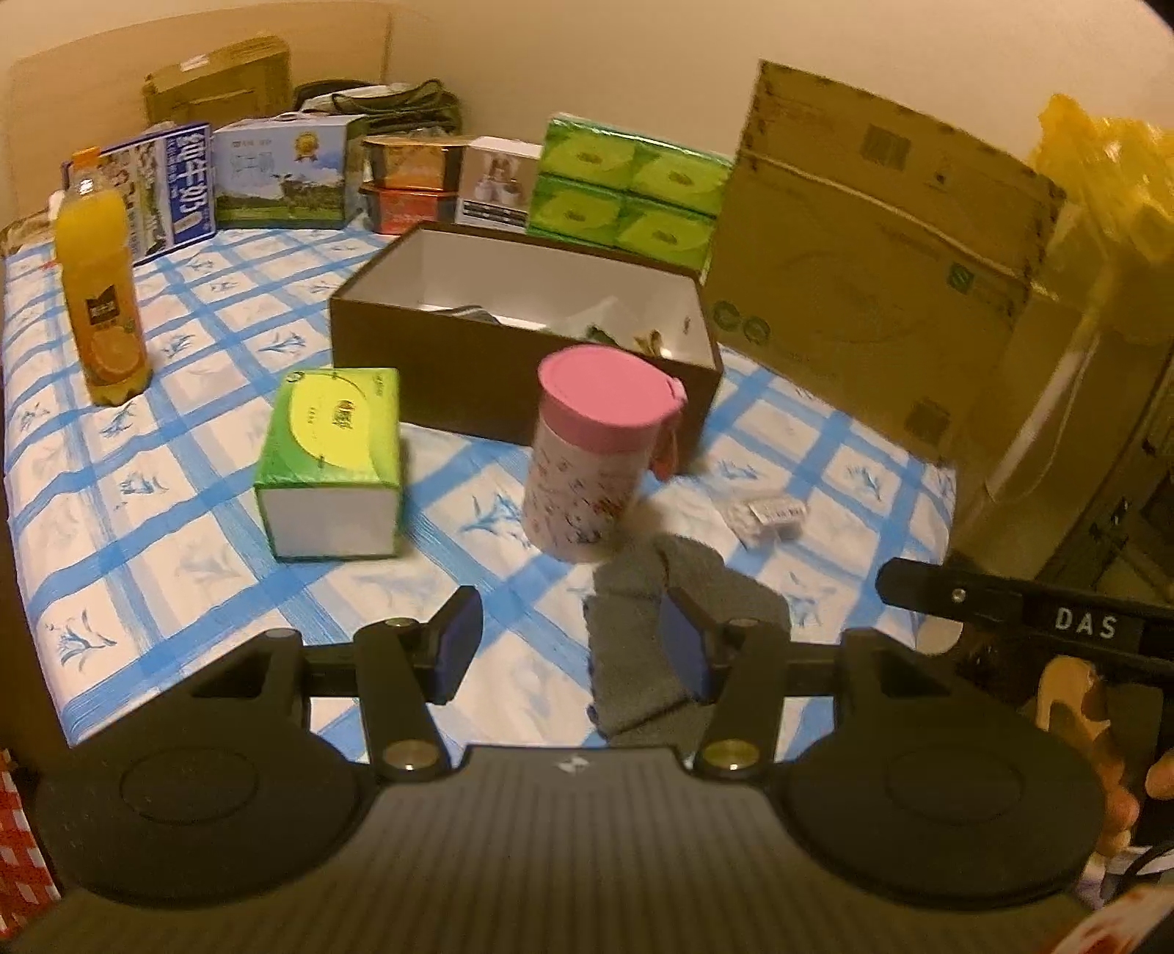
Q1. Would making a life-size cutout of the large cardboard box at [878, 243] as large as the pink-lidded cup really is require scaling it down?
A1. Yes.

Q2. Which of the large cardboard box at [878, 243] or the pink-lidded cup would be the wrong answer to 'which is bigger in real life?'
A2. The pink-lidded cup.

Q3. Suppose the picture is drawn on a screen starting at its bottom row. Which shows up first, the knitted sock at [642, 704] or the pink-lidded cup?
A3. The knitted sock.

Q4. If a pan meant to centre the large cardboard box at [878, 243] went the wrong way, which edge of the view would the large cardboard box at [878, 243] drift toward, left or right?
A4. Right.

